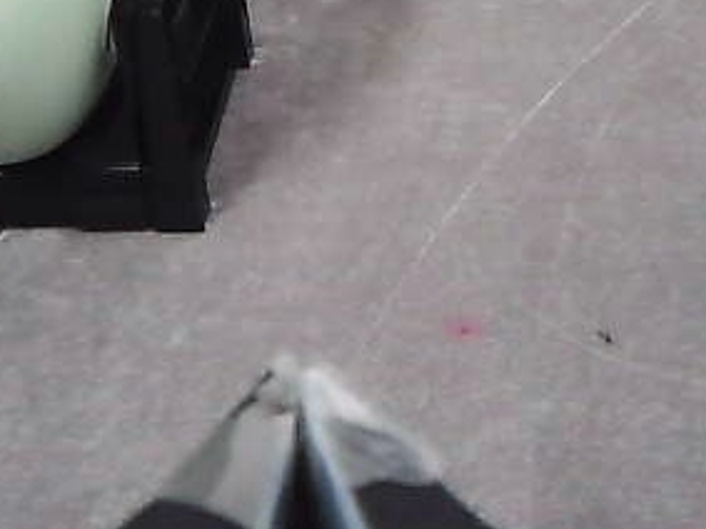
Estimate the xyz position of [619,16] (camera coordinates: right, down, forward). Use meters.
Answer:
(0.105, -0.098, 0.442)

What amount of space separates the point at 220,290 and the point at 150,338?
0.03m

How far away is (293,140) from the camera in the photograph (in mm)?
394

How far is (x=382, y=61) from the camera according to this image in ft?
1.42

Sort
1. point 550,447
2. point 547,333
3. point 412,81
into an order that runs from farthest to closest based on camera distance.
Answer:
point 412,81 → point 547,333 → point 550,447

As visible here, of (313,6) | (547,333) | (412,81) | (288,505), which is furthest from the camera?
(313,6)

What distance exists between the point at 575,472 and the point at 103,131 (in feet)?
0.59

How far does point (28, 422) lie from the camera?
0.30 meters

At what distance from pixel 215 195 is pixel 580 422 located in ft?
0.49

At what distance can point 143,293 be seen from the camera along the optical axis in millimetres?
336

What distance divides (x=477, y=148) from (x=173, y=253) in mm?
109

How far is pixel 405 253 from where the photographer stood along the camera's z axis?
34.1cm

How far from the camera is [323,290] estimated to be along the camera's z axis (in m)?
0.33

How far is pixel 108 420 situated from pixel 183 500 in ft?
0.68

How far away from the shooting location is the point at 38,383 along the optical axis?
1.017 ft

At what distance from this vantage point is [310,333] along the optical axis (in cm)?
31.7

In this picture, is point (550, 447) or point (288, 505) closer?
point (288, 505)

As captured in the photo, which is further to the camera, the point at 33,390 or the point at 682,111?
the point at 682,111

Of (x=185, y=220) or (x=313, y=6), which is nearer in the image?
(x=185, y=220)

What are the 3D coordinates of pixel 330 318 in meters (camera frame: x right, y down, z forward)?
(-0.006, 0.015, 0.321)

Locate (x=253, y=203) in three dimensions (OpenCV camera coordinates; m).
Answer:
(-0.033, -0.020, 0.368)

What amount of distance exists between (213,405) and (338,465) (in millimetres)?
197

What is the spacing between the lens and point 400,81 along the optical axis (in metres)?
0.42
